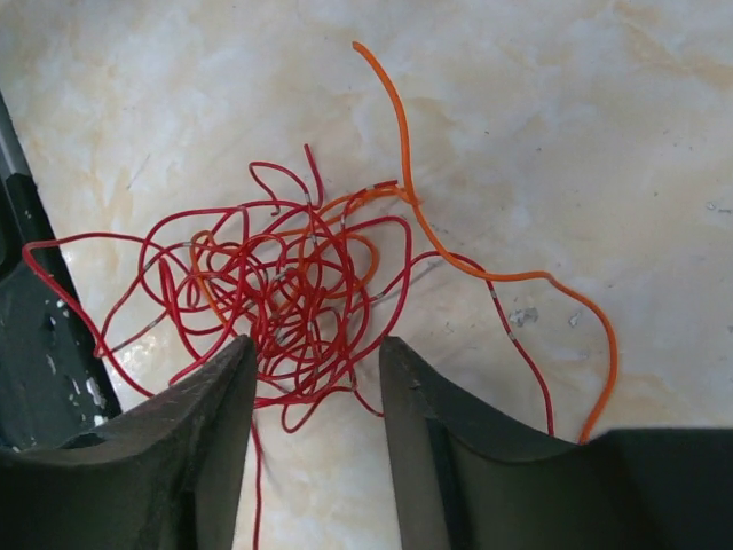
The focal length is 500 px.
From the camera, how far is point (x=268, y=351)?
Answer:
Depth: 18.5 centimetres.
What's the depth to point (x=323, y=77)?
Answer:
19.8 centimetres from the camera.
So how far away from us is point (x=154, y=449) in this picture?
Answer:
It's about 6.5 centimetres away.
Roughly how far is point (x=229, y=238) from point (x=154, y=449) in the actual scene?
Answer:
Looks like 14.6 centimetres.
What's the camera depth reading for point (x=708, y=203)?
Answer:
15.0 centimetres, roughly.
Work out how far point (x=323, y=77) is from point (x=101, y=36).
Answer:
Straight line: 13.4 centimetres.
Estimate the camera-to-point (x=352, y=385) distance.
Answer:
Its depth is about 17.9 centimetres.
